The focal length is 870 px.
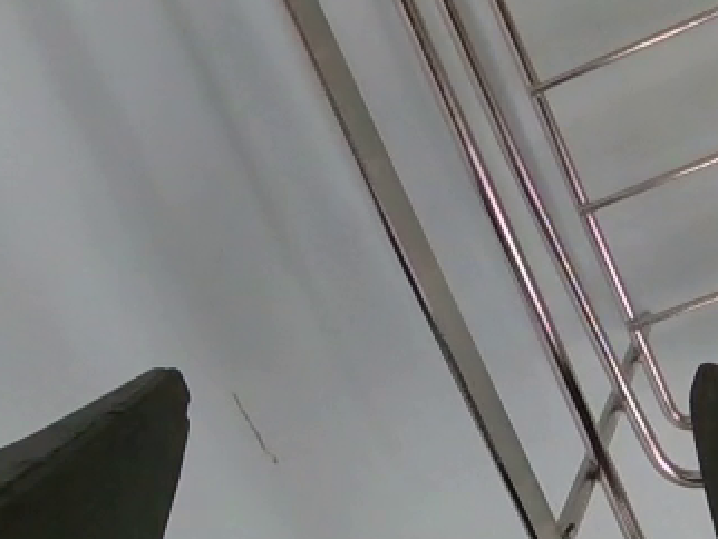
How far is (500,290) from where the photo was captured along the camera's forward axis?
9.15 inches

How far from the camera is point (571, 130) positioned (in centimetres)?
21.8

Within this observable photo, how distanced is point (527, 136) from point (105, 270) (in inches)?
5.07

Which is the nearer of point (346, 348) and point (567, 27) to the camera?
point (567, 27)

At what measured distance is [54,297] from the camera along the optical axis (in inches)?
10.63

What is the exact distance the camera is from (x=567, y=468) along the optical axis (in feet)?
0.784

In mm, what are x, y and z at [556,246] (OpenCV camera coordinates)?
(51, -6, 220)

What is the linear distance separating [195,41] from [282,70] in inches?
1.00

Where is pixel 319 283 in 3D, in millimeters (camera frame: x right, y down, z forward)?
(-10, 4, 246)

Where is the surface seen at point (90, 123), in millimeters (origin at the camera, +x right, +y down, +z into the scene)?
(-75, -41, 254)

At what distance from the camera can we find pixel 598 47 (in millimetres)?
212

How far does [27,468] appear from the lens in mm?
105

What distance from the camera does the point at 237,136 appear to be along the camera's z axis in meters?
0.243

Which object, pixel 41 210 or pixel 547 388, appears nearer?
pixel 547 388

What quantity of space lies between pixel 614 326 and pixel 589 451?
74 mm

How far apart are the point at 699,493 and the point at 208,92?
174mm

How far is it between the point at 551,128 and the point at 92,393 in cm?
15.9

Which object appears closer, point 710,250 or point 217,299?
point 710,250

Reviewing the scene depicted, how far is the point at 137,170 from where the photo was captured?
25.3 centimetres

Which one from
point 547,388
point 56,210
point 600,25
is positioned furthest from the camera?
point 56,210

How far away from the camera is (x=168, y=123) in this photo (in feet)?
0.812

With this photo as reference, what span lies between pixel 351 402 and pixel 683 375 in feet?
0.305

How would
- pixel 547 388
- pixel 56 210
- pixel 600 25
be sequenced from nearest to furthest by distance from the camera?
pixel 600 25 < pixel 547 388 < pixel 56 210
